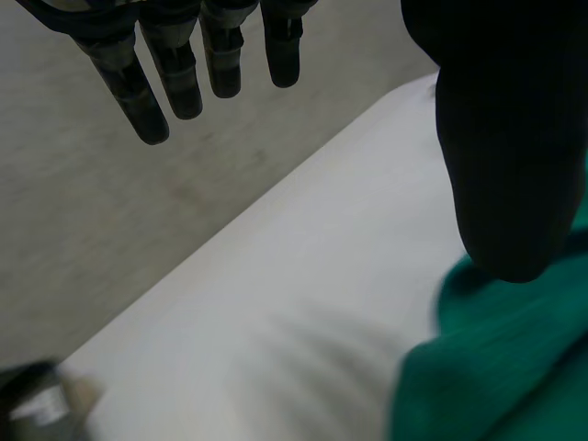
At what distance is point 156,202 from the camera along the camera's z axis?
69.2 cm

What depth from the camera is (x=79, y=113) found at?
24.15 inches

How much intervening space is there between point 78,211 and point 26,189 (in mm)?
81

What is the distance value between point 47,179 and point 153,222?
0.185 meters

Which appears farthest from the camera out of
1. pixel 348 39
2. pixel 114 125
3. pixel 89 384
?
pixel 348 39

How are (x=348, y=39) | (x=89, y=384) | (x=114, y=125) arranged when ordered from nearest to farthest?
(x=89, y=384) → (x=114, y=125) → (x=348, y=39)

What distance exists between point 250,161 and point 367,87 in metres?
0.409

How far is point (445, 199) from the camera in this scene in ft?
1.338

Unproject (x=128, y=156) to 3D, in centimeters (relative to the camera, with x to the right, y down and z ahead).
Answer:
(-30.5, -12.3, 65.7)

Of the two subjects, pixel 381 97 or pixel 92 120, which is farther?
pixel 381 97

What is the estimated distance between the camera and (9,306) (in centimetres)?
57.5

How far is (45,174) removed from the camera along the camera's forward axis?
589 mm

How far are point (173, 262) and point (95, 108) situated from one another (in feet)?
1.021

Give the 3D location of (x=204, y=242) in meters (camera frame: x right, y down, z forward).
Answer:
(-0.187, 0.038, 0.748)

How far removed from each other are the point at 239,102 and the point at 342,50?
326 mm

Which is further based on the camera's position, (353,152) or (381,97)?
(381,97)

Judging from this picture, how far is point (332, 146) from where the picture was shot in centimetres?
84.2

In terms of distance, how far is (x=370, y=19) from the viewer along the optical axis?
94.6 cm

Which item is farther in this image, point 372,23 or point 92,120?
point 372,23

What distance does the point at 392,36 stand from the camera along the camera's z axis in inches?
39.10

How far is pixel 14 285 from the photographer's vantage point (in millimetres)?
577

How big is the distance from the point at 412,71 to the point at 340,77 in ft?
0.892

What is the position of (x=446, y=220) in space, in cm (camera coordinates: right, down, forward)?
(15.8, -0.4, 37.4)
